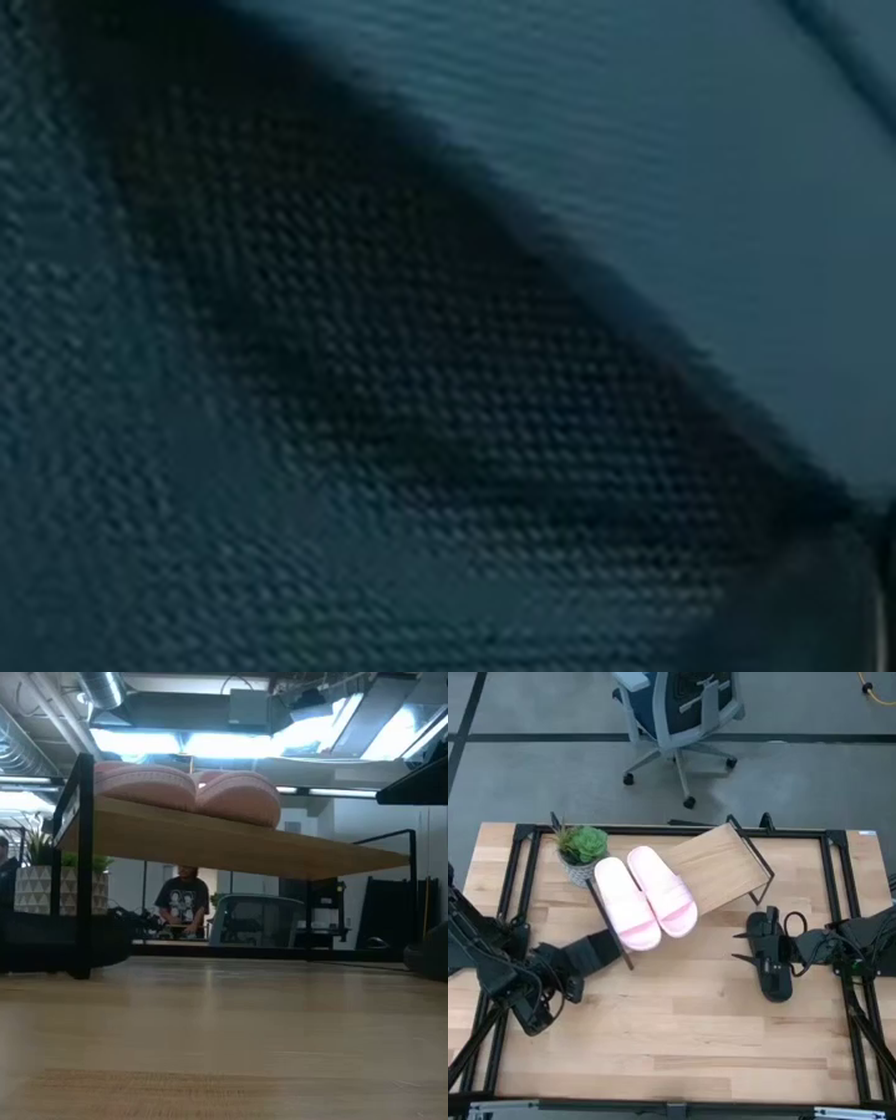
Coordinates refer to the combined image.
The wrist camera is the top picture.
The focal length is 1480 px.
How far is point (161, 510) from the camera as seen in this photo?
0.102 m

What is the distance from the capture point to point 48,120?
0.101 meters

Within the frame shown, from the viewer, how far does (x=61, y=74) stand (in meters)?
0.101

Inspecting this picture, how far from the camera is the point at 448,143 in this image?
0.098 m

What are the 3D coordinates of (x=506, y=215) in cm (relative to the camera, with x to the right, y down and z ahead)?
(0.4, -0.8, 10.1)

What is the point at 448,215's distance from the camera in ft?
0.341

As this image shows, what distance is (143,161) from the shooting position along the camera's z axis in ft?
0.335

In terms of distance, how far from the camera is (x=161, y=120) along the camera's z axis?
0.102 m

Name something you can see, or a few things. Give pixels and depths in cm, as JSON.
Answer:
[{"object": "black slide", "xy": [461, 137], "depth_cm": 9.8}]

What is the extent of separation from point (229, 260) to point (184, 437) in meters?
0.012

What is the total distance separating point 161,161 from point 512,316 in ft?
0.084

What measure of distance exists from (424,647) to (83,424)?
1.07 inches

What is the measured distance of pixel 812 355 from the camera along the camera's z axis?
10.7 cm

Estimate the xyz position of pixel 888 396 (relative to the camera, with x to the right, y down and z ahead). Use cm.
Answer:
(3.4, 0.5, 11.0)
